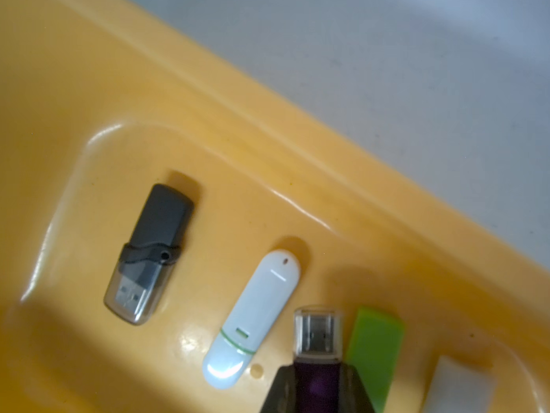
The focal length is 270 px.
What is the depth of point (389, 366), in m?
0.098
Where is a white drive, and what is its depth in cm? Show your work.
Pixel: (254, 318)
Edges: (211, 385), (291, 253)
Size in pixels = sqrt((291 - 211)^2 + (385 - 253)^2) = 154 px
Real size: about 6.0 cm
Distance from the camera = focal length * real size / size in pixels = 270 * 6.0 / 154 = 10.5 cm
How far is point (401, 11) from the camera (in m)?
0.097
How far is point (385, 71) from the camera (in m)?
0.100
